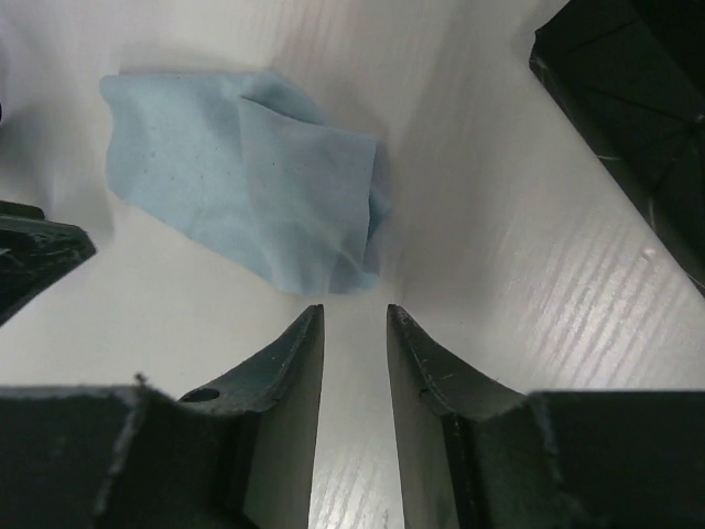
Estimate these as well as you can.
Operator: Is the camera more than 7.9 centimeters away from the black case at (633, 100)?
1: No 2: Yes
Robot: 2: Yes
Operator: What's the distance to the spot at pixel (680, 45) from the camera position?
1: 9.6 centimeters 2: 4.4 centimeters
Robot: 1: 9.6 centimeters
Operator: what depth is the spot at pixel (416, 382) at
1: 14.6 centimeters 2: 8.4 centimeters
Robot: 2: 8.4 centimeters
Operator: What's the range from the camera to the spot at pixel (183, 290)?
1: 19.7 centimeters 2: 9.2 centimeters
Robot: 1: 19.7 centimeters
